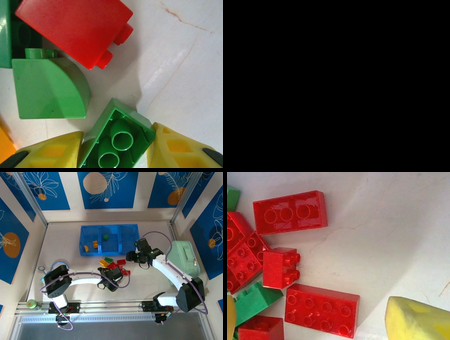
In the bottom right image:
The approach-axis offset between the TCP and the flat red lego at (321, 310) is 83 mm.
